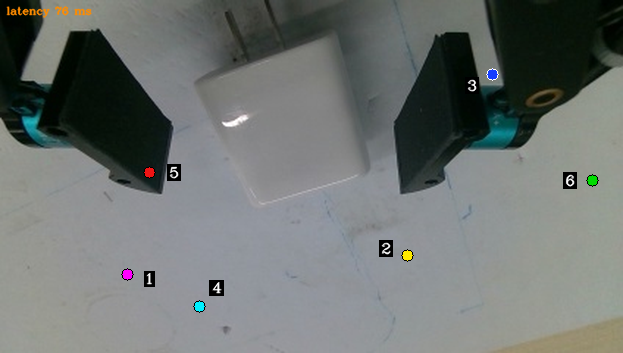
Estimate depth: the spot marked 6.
The range from the camera to the spot marked 6 is 145 mm.
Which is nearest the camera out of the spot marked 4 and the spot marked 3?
Between the spot marked 4 and the spot marked 3, the lens is nearest to the spot marked 3.
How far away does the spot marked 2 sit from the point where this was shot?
Relative to the camera, the spot marked 2 sits at a depth of 163 mm.
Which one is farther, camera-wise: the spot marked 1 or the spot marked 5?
Ranking the spot marked 1 and the spot marked 5 by depth, the farther comes out as the spot marked 1.
